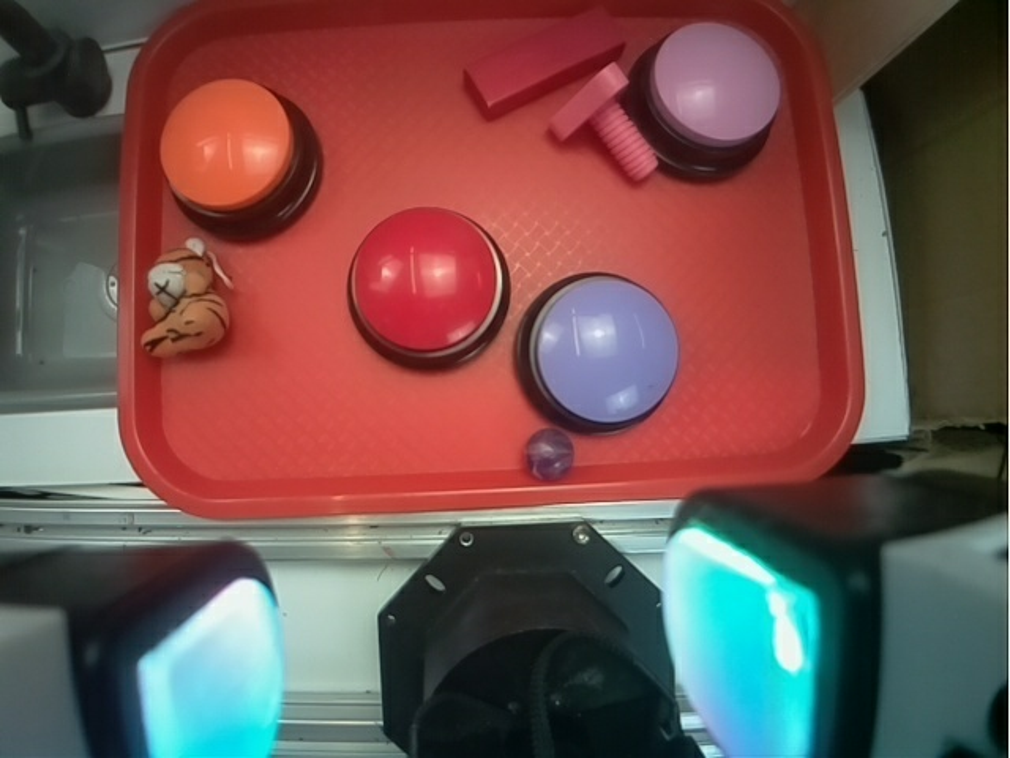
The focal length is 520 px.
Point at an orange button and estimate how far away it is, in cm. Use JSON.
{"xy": [226, 138], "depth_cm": 25.9}
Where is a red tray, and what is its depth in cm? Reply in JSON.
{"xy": [289, 422], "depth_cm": 28.8}
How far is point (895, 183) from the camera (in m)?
0.307
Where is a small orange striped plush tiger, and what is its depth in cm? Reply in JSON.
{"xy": [187, 308], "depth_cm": 25.8}
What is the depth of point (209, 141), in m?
0.259
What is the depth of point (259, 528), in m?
0.284
